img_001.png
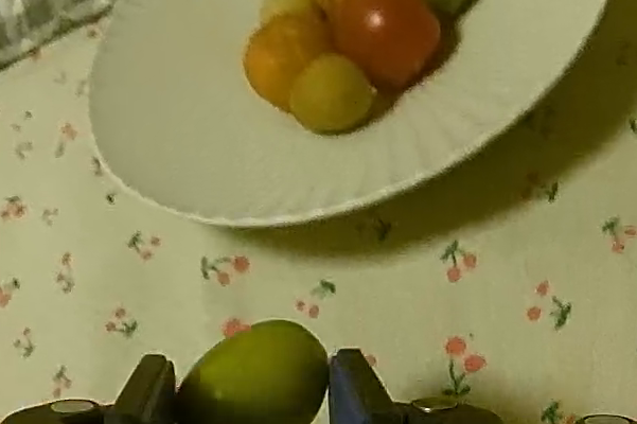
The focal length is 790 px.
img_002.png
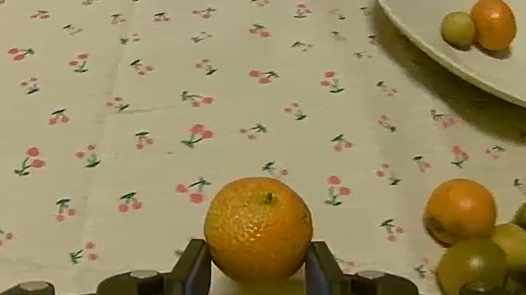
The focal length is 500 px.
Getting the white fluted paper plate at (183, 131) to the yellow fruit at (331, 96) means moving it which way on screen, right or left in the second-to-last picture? Right
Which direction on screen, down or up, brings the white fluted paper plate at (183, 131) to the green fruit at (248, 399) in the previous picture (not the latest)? Down
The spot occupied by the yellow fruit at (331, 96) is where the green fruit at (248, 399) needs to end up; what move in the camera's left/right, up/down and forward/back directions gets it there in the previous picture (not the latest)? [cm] Right: 2.6 centimetres, up: 6.5 centimetres, forward: 12.5 centimetres
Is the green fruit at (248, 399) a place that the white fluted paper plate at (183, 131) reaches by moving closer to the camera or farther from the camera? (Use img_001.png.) Closer
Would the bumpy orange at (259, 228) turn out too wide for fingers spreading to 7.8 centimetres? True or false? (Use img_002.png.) False
